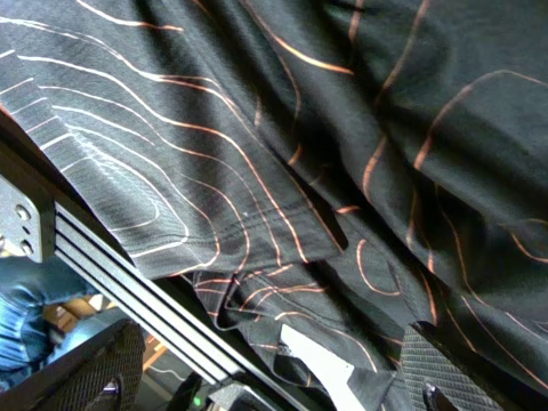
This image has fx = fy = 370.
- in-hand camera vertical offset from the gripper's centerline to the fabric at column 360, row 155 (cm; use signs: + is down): -5
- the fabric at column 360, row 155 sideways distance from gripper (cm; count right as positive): 2
